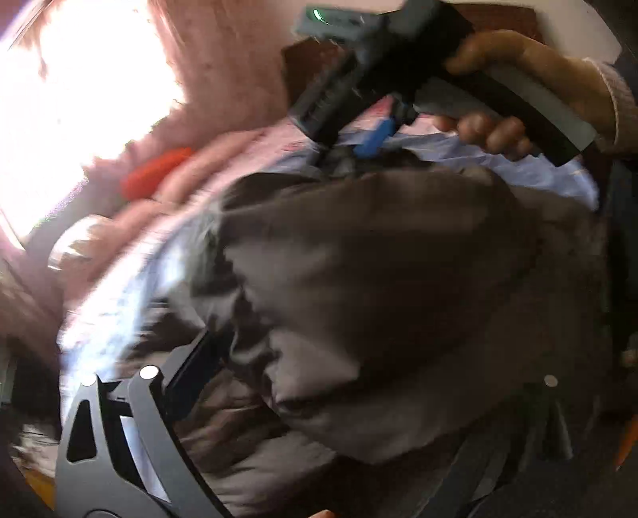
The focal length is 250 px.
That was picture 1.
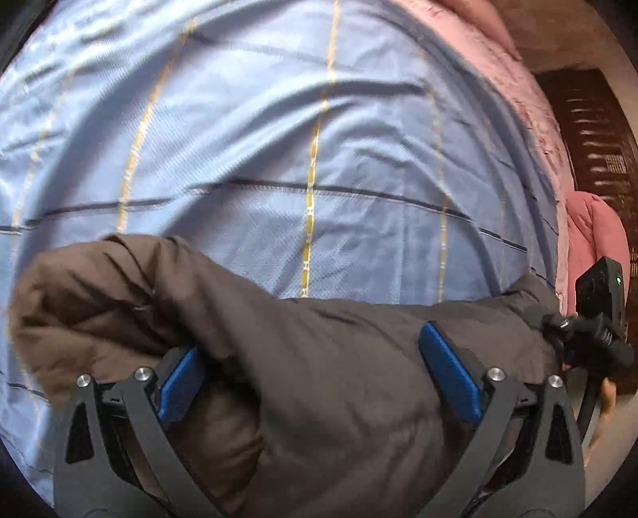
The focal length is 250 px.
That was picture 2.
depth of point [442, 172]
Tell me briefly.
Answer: Depth: 0.239 metres.
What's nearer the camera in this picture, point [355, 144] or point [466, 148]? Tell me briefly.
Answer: Closer: point [355, 144]
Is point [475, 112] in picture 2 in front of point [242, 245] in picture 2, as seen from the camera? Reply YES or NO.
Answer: NO
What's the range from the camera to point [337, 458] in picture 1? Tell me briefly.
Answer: Approximately 0.117 metres.
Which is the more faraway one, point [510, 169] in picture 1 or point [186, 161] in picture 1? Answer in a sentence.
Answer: Point [186, 161] in picture 1 is deeper.
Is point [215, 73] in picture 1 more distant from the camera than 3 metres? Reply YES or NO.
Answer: NO
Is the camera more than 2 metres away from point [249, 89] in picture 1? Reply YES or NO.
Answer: NO
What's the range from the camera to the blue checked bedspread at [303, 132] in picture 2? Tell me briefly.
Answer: Roughly 0.181 metres from the viewpoint.
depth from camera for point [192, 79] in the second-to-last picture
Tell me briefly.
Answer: 1.105 metres from the camera.
